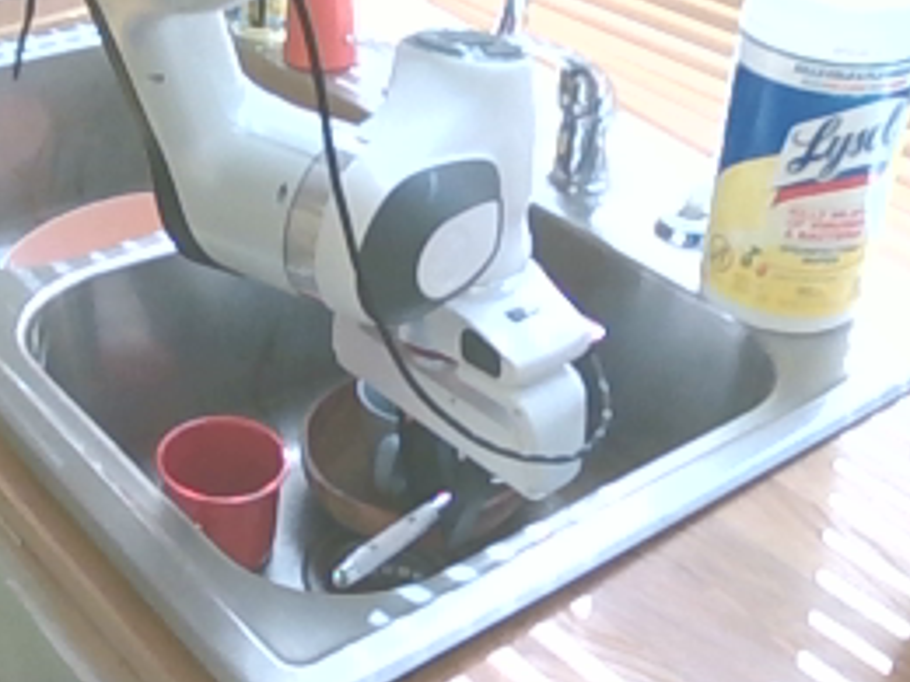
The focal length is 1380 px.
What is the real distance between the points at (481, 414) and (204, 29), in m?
0.28
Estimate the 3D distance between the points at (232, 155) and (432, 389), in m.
0.21
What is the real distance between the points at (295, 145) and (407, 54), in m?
0.08
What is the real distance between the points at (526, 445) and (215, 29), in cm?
28.6
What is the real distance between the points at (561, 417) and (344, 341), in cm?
18.4
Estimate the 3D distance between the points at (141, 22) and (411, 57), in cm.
16.6
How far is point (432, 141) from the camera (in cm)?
68.6
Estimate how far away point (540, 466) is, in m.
0.79
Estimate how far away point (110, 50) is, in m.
0.65
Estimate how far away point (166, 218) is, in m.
0.73
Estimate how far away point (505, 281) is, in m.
0.78
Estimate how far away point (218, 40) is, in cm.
67.8
